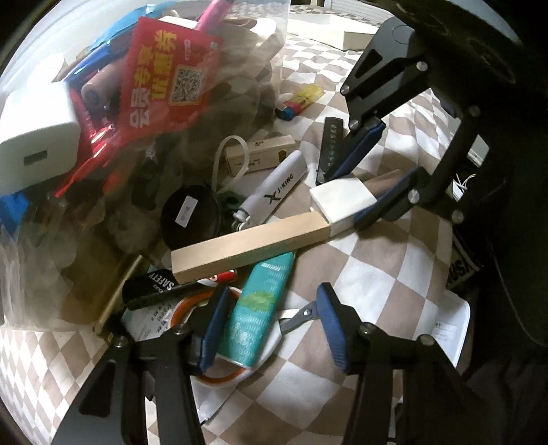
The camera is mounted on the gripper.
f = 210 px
Q: The surface at column 196, row 355 or the surface at column 202, row 400, farther from camera?
A: The surface at column 202, row 400.
Q: Judging from the image, how far is the surface at column 284, row 303 from the surface at column 159, row 251?
A: 10.4 centimetres.
Q: the depth at the surface at column 284, row 303?
A: 13.3 centimetres.
Q: Measure the surface at column 377, row 166 to the surface at column 181, row 382, straight line.
A: 21.5 centimetres.
Q: Relative to the camera, is the surface at column 377, row 166 nearer than the surface at column 159, row 251? (Y/N)
A: N.
Q: camera to the surface at column 181, row 382 distance pls
A: 5.0 centimetres.
